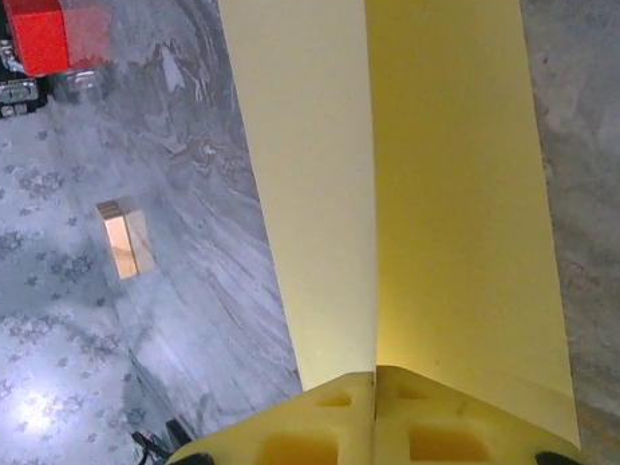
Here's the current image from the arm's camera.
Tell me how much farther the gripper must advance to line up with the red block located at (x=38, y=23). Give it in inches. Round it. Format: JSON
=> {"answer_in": 12}
